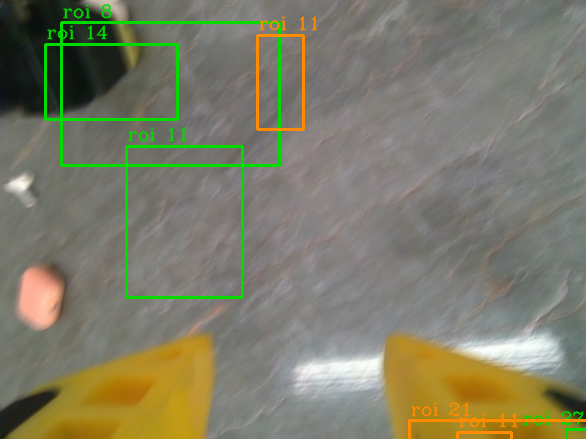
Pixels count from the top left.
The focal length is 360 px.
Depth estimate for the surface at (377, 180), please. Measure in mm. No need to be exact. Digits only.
218
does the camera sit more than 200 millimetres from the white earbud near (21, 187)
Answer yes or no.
yes
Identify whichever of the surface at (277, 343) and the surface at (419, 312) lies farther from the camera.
surface at (277, 343)
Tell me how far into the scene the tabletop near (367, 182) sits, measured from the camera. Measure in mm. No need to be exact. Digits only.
221
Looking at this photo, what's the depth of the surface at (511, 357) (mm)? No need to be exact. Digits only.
198
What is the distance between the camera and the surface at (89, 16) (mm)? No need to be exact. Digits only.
223
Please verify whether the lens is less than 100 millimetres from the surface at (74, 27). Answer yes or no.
no
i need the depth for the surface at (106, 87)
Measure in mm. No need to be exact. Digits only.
239
